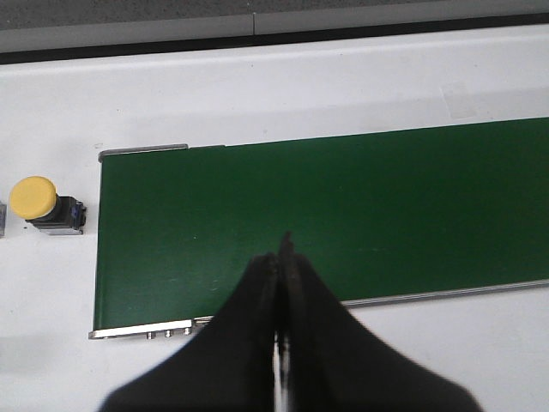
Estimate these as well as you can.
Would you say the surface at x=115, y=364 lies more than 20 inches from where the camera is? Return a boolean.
False
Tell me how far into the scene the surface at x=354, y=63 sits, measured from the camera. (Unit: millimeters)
506 millimeters.
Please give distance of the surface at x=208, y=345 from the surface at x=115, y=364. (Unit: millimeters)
361 millimeters.
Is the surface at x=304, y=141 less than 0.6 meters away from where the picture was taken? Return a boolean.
True
